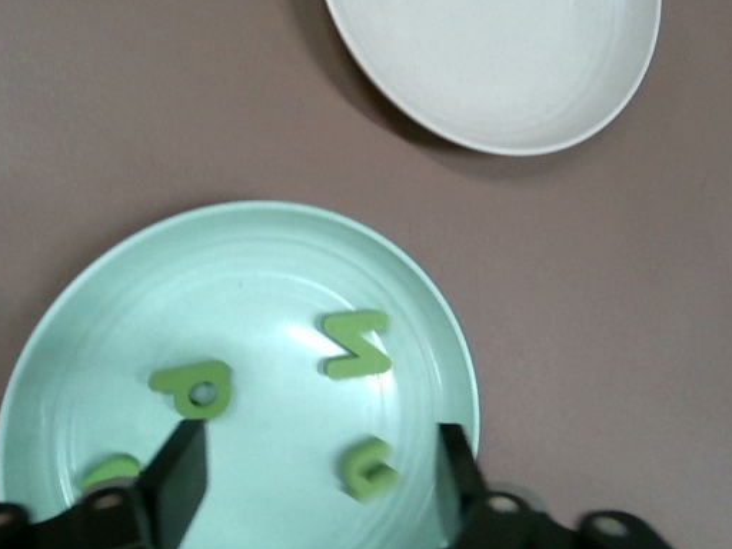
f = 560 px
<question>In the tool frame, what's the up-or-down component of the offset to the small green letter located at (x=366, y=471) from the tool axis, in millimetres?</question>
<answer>Down by 48 mm</answer>
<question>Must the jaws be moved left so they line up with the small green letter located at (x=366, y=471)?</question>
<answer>No</answer>
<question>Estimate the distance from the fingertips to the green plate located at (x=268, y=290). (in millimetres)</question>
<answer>99 mm</answer>
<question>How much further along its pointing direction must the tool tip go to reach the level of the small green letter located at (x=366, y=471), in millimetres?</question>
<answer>90 mm</answer>
